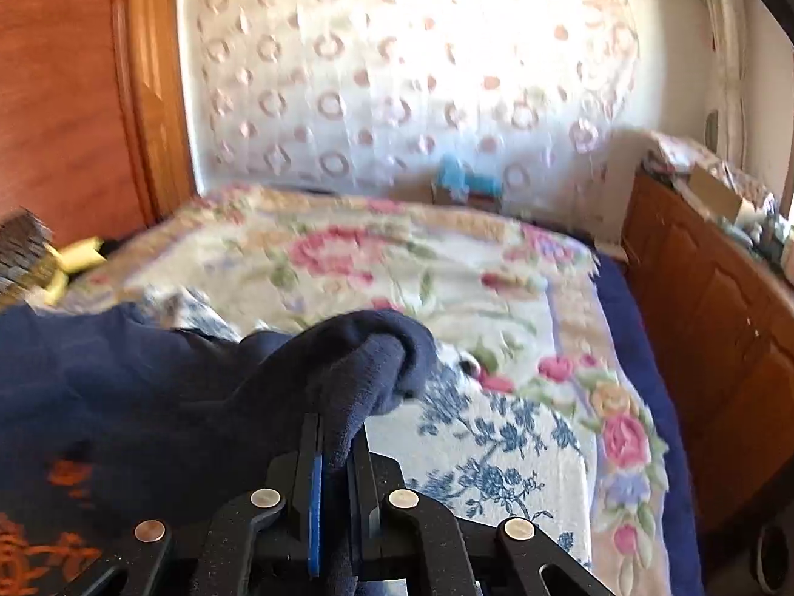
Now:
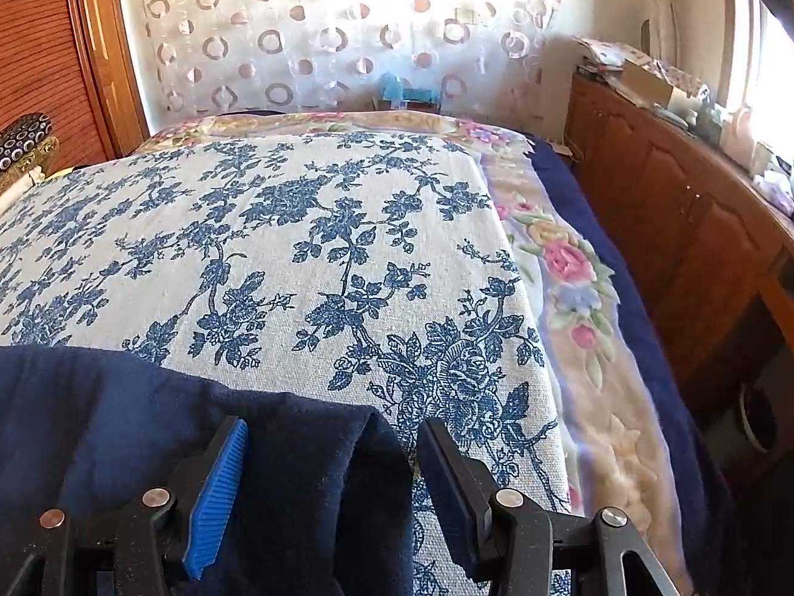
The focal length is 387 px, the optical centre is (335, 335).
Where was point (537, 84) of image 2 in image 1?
[601, 182]
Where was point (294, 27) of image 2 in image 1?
[357, 92]
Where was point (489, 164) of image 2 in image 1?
[556, 293]
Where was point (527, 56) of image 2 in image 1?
[594, 150]
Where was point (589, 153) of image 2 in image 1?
[647, 260]
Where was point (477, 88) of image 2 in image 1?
[540, 181]
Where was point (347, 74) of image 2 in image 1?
[406, 151]
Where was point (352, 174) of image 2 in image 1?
hidden
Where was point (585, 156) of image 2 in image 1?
[641, 263]
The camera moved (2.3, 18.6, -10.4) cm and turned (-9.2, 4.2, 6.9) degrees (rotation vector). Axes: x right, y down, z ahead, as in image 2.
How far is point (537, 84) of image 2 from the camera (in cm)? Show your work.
Match in image 1: (601, 182)
Lens distortion: too large to triangulate
Estimated depth ~ 138.1 cm
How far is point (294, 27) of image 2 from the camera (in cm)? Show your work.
Match in image 1: (357, 92)
Lens distortion: too large to triangulate
Estimated depth ~ 144.0 cm
